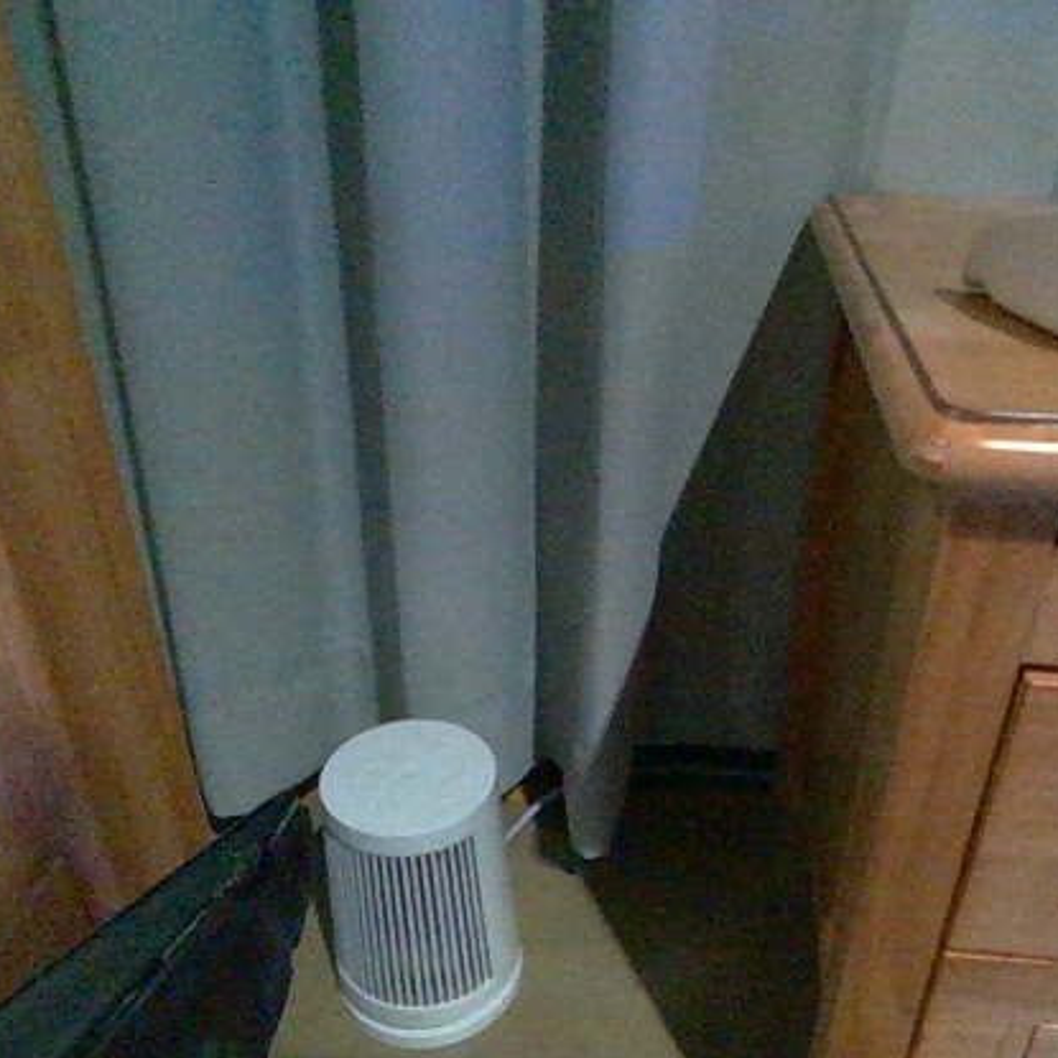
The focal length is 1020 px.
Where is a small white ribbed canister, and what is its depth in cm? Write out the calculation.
Location: (429, 954)
Edge pixels: (395, 722), (440, 1043)
Size in the image = sqrt((440 - 395)^2 + (1043 - 722)^2) = 324 px
True size ≈ 23.1 cm
Distance from the camera = focal length * true size / size in the image = 1020 * 23.1 / 324 = 72.7 cm
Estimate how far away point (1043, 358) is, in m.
0.374
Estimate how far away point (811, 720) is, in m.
0.628
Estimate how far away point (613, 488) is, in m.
0.678
